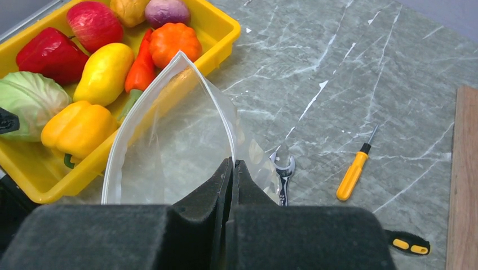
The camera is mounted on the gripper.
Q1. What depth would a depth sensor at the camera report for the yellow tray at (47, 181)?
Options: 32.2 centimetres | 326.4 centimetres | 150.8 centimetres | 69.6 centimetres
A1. 32.2 centimetres

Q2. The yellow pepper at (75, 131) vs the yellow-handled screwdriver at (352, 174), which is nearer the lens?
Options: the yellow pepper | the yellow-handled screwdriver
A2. the yellow pepper

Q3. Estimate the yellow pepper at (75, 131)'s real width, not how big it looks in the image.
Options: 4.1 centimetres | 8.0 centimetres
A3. 8.0 centimetres

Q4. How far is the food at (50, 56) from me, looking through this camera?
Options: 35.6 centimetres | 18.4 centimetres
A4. 35.6 centimetres

